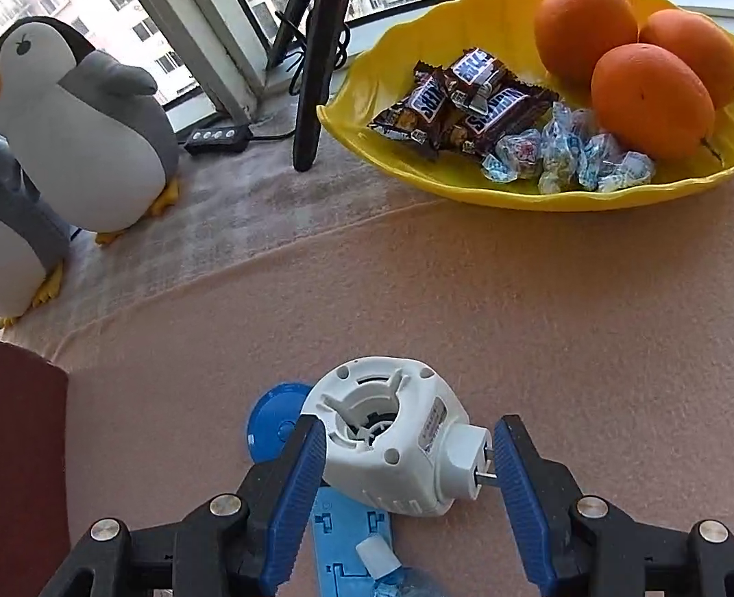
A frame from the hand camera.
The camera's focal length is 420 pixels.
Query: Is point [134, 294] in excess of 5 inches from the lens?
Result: Yes.
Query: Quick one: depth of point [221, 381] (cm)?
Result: 23.2 centimetres.
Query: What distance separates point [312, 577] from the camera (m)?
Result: 0.170 metres.
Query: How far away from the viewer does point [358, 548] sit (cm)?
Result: 15.7 centimetres.
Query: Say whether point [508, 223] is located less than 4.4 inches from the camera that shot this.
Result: No.
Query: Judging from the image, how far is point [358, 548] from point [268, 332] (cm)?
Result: 12.7 centimetres.
